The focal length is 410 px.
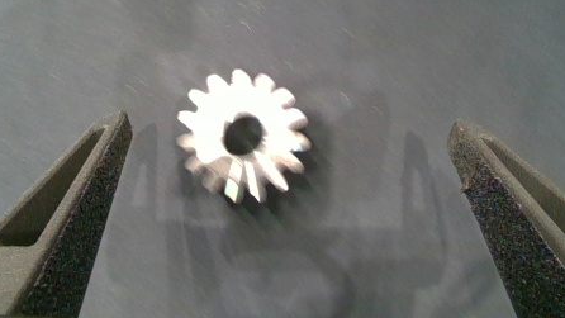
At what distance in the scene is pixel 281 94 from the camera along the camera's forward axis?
136 millimetres

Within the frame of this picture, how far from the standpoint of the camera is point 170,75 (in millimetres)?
156

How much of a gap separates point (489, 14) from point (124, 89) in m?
0.150

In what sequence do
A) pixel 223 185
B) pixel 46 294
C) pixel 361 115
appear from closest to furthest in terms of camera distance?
pixel 46 294
pixel 223 185
pixel 361 115

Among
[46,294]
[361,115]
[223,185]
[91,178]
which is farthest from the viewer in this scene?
[361,115]

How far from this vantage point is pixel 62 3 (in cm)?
14.9

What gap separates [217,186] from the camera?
0.449 ft

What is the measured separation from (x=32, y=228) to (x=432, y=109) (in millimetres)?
146

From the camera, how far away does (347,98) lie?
16.5 centimetres

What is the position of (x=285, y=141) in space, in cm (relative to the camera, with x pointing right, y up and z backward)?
(0.1, 0.6, -13.7)

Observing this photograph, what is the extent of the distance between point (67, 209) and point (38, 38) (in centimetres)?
9.9

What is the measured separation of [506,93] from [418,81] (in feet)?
0.123

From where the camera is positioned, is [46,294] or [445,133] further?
[445,133]

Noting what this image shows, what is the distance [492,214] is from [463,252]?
7.7 centimetres

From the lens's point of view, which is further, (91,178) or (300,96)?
(300,96)

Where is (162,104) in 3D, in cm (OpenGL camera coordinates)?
(-4.7, 2.1, -15.6)

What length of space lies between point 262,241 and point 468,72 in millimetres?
107

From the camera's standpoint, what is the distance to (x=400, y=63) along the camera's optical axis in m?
0.167

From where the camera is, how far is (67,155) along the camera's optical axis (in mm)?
100

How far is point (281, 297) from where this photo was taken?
167 millimetres

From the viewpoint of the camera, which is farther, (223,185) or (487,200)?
(223,185)

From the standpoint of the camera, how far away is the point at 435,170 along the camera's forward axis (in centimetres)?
17.1

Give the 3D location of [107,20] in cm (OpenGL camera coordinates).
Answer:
(-6.7, 5.3, -15.1)
